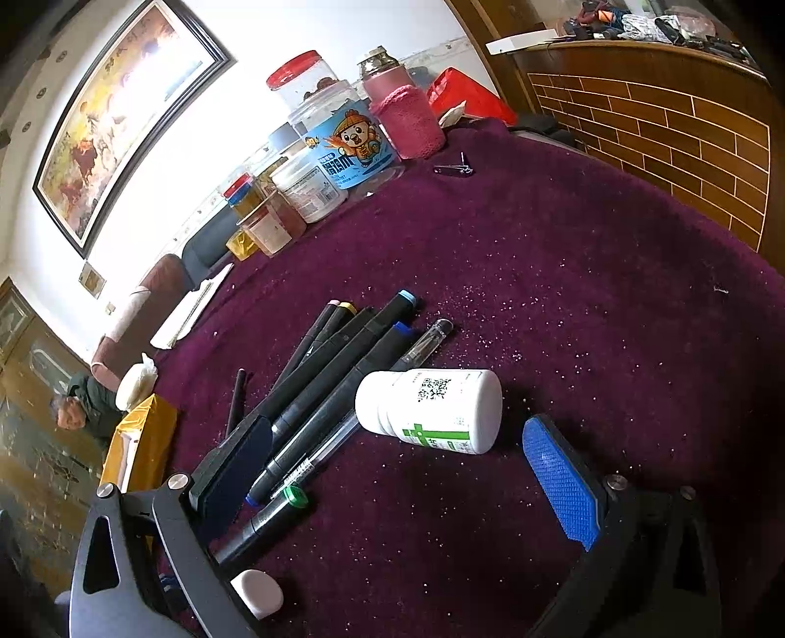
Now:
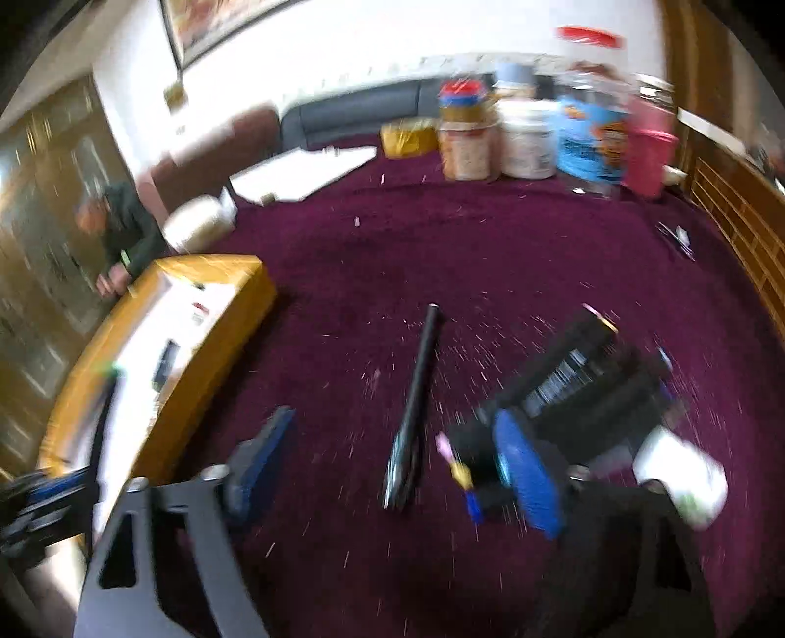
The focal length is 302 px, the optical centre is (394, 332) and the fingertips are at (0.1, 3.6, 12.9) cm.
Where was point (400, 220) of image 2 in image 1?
[240, 313]
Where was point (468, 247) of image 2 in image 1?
[274, 309]
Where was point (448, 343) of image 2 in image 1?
[251, 392]
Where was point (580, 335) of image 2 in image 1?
[317, 332]
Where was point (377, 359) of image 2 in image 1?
[220, 426]
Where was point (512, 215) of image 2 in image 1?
[305, 259]
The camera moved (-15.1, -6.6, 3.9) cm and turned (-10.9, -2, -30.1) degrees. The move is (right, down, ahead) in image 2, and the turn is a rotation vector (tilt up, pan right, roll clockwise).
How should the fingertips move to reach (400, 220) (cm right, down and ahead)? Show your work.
Same point in image 1: (240, 313)
Lens distortion: too large to triangulate
Estimated depth ~ 32.0 cm
Right of the camera ~ 0.7 cm
Down from the camera ~ -12.5 cm
Offset = (right, down, depth) - fingertips = (0.7, -12.5, 32.0) - (0.1, 3.6, 12.9) = (0.6, -16.1, 19.1) cm
Is that point where the fingertips would close? no
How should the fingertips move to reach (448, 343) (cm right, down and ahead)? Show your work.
Same point in image 1: (251, 392)
Lens distortion: too large to triangulate
Estimated depth ~ 20.4 cm
Right of the camera = (x - centre x) * depth / focal length = (448 - 394) * 20.4 / 302 = 3.6 cm
Down from the camera = (y - centre y) * depth / focal length = (343 - 332) * 20.4 / 302 = 0.7 cm
Offset = (right, down, depth) - fingertips = (3.6, 0.7, 20.4) - (0.1, 3.6, 12.9) = (3.5, -2.9, 7.5) cm
Is that point where the fingertips would close? no
